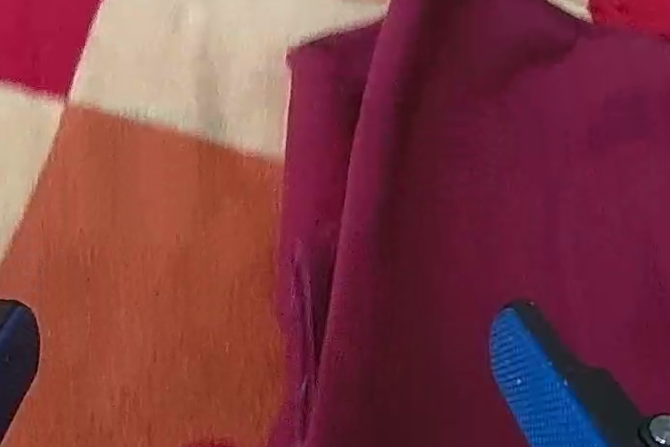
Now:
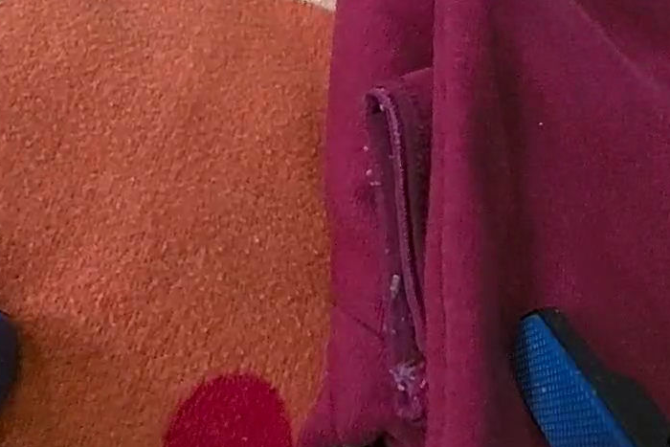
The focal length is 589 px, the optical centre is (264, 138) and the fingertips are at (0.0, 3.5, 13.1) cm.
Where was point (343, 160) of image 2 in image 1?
[284, 292]
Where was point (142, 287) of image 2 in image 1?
[146, 384]
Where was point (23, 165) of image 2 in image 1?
[63, 306]
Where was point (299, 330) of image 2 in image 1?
[258, 411]
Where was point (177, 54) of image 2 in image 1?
[168, 216]
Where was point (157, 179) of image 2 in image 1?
[156, 310]
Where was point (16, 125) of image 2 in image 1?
[56, 279]
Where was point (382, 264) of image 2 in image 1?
[297, 373]
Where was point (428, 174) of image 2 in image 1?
[329, 300]
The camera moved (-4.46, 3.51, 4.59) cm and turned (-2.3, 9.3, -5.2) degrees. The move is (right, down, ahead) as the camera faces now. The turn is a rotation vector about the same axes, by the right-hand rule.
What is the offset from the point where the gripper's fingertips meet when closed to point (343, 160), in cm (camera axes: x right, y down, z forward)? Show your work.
In image 1: (284, 292)
Lens distortion: small
Without the rotation = (284, 292) rotated by (2.3, -9.3, 5.2) degrees = (175, 265)
Parallax in x = 175 - 343 = -168 px
Pixels from centre = 175 - 264 = -89 px
Depth = (focal length × move right - pixels from centre × move ahead) / parallax = (589 × (-4.46) - (-89) × 4.59) / (-168) = (-2626.94 - (-408.51)) / (-168) = -2218.43 / (-168) = 13.2 cm
Right of the camera = (x - centre x) × depth / focal length = (343 - 264) × 13.2 / 589 = 1.8 cm
Down from the camera = (y - centre y) × depth / focal length = (160 - 138) × 13.2 / 589 = 0.5 cm
From the fingertips = (right, down, depth) - fingertips = (1.8, 0.5, 13.2) - (0.0, 3.5, 13.1) = (1.8, -3.0, 0.1) cm
Between the fingers? no
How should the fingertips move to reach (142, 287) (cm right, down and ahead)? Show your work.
In image 1: (146, 384)
Lens distortion: too large to triangulate
Estimated depth ≈ 11.5 cm
Right of the camera = (x - centre x) × depth / focal length = (142 - 264) × 11.5 / 589 = -2.4 cm
Down from the camera = (y - centre y) × depth / focal length = (287 - 138) × 11.5 / 589 = 2.9 cm
From the fingertips = (right, down, depth) - fingertips = (-2.4, 2.9, 11.5) - (0.0, 3.5, 13.1) = (-2.4, -0.6, -1.6) cm
Between the fingers? maybe
